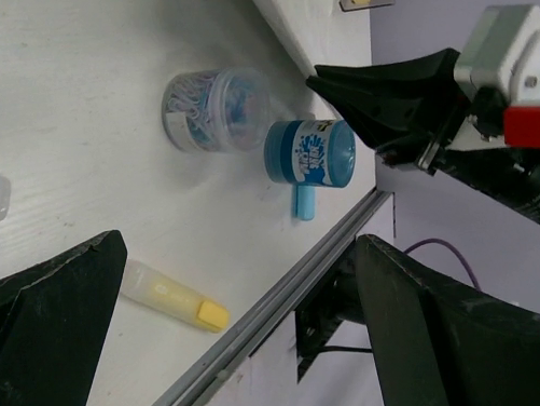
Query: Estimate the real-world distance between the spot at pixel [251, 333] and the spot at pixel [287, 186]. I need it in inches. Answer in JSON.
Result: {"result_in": 6.1}
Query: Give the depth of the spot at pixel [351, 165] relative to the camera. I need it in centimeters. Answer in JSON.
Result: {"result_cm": 40.2}
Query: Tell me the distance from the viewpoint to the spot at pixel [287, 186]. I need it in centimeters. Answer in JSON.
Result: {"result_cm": 45.4}
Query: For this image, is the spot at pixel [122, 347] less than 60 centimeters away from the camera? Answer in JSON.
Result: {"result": true}
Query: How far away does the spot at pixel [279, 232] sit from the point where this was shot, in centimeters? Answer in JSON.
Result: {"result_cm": 45.1}
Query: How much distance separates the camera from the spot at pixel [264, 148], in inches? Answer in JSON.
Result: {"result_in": 16.1}
